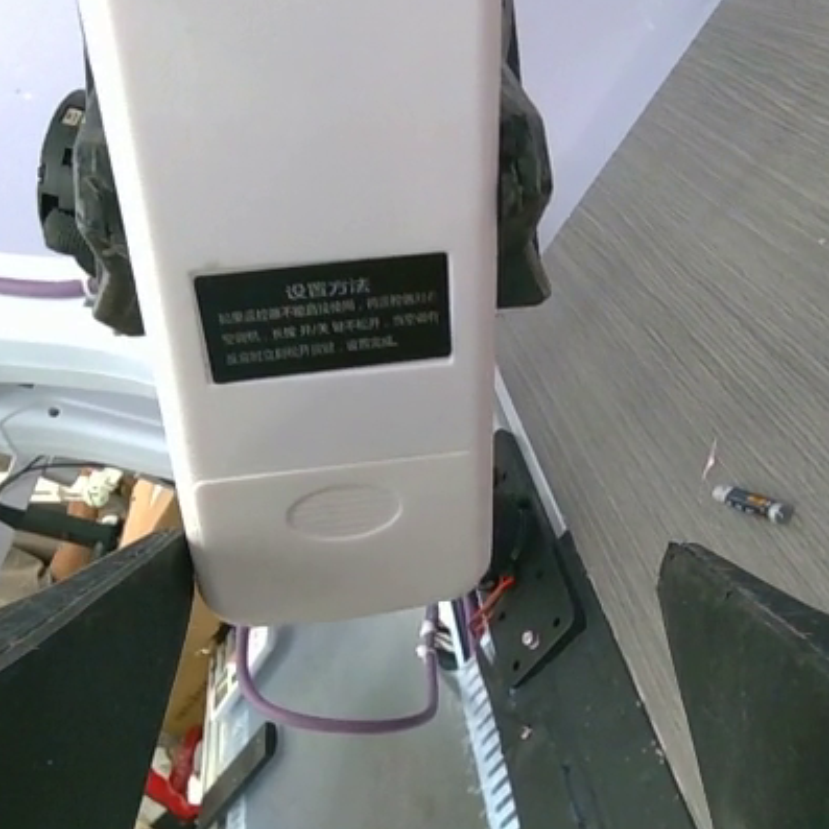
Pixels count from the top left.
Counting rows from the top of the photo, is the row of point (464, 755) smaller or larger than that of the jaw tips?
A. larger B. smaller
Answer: A
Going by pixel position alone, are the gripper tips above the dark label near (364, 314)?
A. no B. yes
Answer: A
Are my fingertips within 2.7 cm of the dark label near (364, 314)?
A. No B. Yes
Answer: A
